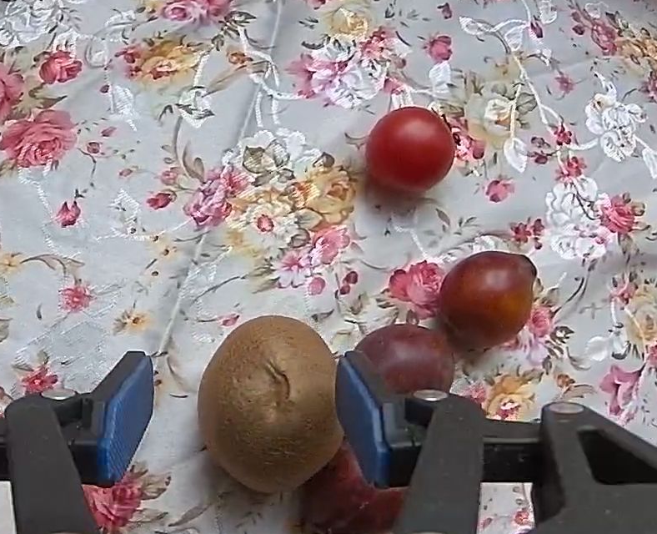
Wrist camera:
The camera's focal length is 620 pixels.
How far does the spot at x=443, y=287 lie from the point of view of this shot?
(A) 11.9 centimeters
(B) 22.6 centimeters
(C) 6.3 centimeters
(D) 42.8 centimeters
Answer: B
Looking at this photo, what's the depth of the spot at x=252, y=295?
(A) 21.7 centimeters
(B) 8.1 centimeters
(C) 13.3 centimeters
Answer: A
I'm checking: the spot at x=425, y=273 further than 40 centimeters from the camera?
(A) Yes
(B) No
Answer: B
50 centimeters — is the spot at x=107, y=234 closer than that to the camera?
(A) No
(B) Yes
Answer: B
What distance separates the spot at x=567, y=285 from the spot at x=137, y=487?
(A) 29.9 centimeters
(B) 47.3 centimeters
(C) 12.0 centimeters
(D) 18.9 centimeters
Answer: D
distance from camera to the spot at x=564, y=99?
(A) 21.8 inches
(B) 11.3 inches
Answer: B
